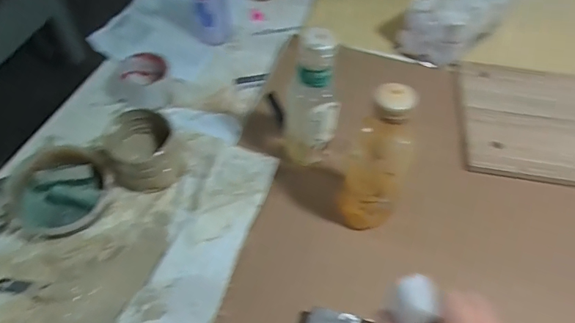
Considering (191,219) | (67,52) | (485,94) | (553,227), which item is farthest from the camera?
(67,52)

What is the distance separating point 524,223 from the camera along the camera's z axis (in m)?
0.629

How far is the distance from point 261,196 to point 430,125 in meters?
0.288

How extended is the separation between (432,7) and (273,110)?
302 mm

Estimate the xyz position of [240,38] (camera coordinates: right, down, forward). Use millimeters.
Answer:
(-83, -218, 776)

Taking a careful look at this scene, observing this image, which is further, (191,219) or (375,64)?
(375,64)

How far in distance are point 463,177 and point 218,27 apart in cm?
48.2

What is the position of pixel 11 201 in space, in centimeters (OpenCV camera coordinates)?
(-34.2, 5.0, 54.1)

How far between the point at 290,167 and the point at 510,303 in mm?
370

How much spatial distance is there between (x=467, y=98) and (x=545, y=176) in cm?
16.4

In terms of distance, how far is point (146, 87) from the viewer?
0.674 metres

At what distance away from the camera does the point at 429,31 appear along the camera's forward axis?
0.711 meters

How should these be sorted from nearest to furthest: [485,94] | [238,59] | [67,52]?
[485,94], [238,59], [67,52]

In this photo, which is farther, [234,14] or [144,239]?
[234,14]

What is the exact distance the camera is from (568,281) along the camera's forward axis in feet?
2.048

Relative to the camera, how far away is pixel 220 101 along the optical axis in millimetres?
691

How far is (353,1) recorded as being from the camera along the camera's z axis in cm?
88.5

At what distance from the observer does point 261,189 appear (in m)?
0.586

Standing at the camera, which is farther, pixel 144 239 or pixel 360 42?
pixel 360 42

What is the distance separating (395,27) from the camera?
0.803 meters

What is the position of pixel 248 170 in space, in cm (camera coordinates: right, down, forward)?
(-5.4, 1.3, 59.6)

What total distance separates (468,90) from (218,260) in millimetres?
481

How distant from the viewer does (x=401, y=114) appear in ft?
1.382
